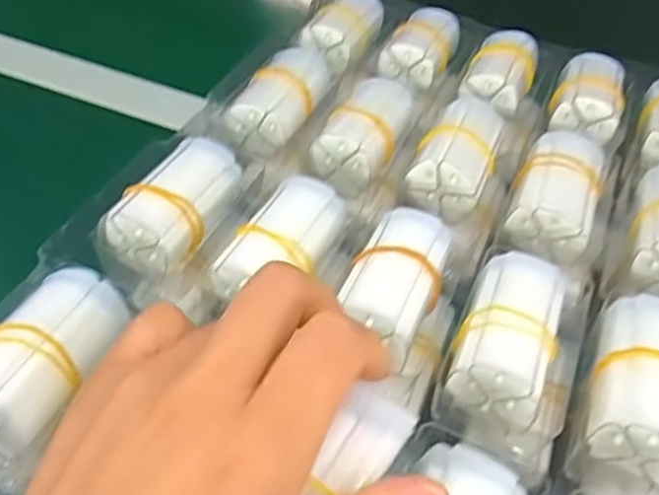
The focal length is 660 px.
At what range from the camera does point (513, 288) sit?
273 millimetres

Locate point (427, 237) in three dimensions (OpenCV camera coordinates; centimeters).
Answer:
(4.2, -0.5, 29.1)

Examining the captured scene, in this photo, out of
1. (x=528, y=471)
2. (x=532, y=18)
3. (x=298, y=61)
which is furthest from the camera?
(x=532, y=18)

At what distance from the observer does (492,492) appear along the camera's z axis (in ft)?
0.702

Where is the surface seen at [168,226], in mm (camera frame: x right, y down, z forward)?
(-68, -9, 275)

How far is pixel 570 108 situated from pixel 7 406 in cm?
32.1

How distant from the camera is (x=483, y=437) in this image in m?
0.268

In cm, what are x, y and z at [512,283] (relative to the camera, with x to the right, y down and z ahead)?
(7.5, 1.5, 27.6)

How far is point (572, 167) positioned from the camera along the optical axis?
1.089 feet

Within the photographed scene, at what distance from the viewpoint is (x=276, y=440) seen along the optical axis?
15.4 cm

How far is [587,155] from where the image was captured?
0.338 meters

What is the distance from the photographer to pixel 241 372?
0.167 meters

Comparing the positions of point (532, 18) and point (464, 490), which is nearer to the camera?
point (464, 490)

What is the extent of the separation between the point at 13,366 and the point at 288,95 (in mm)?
197

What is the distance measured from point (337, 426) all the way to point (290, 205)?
0.129 m

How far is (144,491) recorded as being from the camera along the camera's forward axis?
151 millimetres

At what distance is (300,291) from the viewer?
0.620 feet

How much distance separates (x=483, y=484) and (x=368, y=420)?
0.166ft

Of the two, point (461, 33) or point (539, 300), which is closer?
point (539, 300)

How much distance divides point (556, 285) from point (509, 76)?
15.7 cm

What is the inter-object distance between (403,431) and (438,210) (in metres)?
0.150

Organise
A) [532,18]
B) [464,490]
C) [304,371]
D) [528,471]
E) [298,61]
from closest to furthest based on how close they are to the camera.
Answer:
[304,371] < [464,490] < [528,471] < [298,61] < [532,18]

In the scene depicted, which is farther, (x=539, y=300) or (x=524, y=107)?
(x=524, y=107)
